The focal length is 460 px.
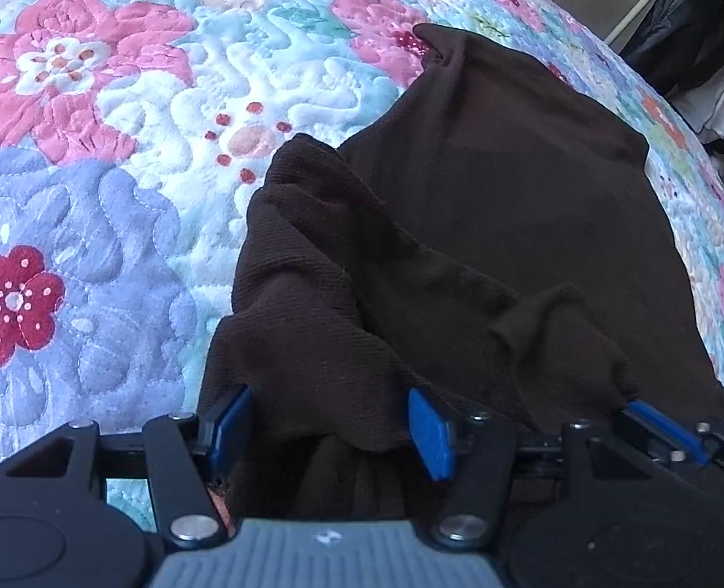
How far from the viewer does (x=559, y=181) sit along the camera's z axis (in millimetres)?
325

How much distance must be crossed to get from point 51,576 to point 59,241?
157 millimetres

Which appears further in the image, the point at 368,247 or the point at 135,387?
the point at 368,247

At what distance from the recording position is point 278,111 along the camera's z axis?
0.242 m

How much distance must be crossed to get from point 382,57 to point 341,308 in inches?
9.57

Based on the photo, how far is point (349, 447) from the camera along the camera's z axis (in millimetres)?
162

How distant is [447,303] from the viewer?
0.706 feet

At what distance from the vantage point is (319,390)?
0.147 meters

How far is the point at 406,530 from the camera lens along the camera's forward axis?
6.3 centimetres

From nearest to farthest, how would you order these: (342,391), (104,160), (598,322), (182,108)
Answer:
(342,391) < (104,160) < (182,108) < (598,322)

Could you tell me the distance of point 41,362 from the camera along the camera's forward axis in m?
0.139

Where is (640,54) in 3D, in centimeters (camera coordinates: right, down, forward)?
(82.7, -68.5, 101.5)

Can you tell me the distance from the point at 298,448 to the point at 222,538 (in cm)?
10.1

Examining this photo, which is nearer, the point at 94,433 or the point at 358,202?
the point at 94,433

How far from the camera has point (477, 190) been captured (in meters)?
0.271

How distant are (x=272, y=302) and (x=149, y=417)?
6.5cm

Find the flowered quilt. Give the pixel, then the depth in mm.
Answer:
(32, 203), 159 mm

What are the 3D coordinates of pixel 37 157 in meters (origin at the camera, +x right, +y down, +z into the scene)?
(-0.152, -0.065, 0.169)
